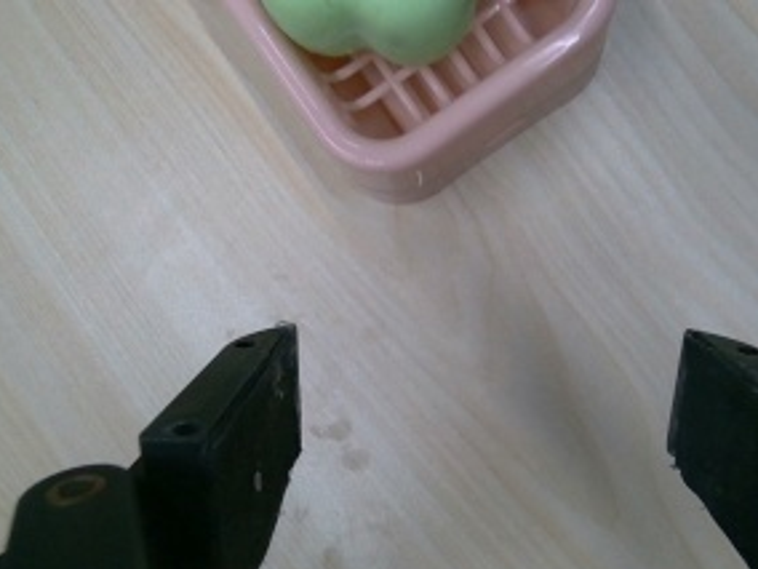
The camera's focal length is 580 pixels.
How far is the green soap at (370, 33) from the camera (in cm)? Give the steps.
Actual size: about 4.3 cm
Endpoints: (286, 33), (465, 33)
Apparent size = 465 - 286 = 179 px
Distance from the camera = focal length * actual size / apparent size = 580 * 4.3 / 179 = 13.9 cm
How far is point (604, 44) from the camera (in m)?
0.154
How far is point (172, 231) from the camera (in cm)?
18.4
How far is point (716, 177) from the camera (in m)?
0.163
